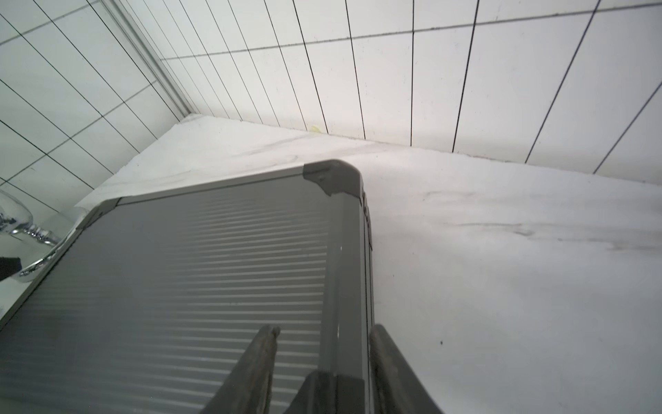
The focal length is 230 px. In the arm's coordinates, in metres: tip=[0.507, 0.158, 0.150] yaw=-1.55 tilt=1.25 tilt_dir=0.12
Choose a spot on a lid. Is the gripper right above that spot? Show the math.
Lid: pixel (179, 269)
Going straight down, the gripper lands at: (367, 390)
Offset right in the image ~ -0.140 m
Offset up in the image ~ 0.069 m
Image right, in the arm's axes = (cos(yaw), sin(yaw)) = (cos(-1.55), sin(-1.55)) = (0.021, -1.000)
Image up, in the arm's axes = (-sin(yaw), cos(yaw)) = (1.000, 0.021)
Move = offset right * image right + offset up * image up = -0.140 * (0.021, -1.000) + 0.069 * (1.000, 0.021) = (0.066, 0.141) m
Target = tip + move = (0.507, 0.158) + (0.066, 0.141) = (0.573, 0.299) m
Distance to move = sqrt(0.066**2 + 0.141**2) = 0.156 m
Lined up (within 0.02 m)? 0.156 >= 0.02, so no
